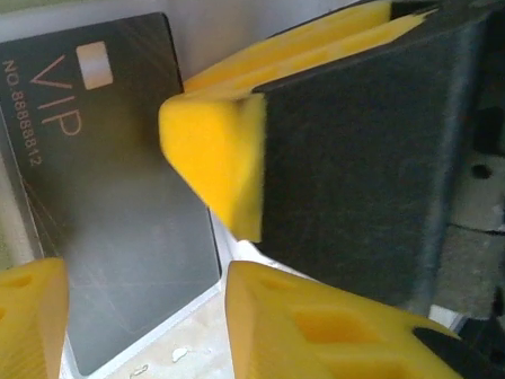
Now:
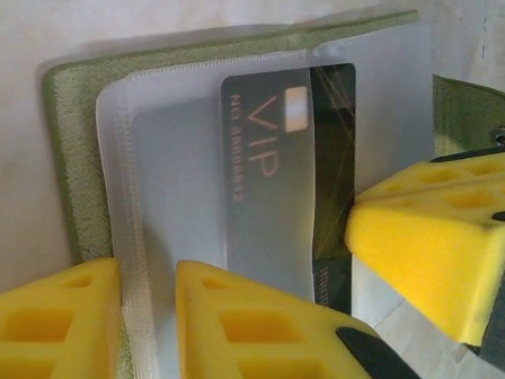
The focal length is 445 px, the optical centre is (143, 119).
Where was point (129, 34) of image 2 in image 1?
out of view
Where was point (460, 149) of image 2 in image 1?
hidden
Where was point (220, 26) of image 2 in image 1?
out of view
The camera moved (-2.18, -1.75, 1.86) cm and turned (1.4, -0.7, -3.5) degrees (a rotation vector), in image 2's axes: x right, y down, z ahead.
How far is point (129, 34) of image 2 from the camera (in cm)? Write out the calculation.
Match in image 1: out of view, so can't triangulate
Estimated depth ~ 9.7 cm
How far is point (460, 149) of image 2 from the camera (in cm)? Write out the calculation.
Match in image 1: hidden, so can't triangulate
Estimated depth ~ 18.1 cm
